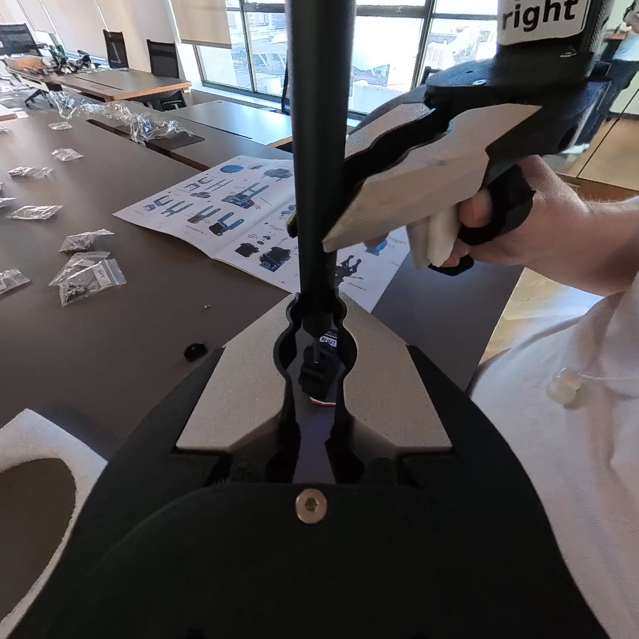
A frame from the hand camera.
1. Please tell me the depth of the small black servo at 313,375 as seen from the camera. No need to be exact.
Depth: 19 cm.
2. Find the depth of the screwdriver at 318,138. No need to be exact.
It's about 8 cm away.
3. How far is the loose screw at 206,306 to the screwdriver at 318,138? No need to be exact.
Looks like 24 cm.
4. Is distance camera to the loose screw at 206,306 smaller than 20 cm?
No.
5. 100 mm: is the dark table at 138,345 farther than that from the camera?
Yes.
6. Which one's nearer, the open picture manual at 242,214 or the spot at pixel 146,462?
The spot at pixel 146,462 is the nearer one.
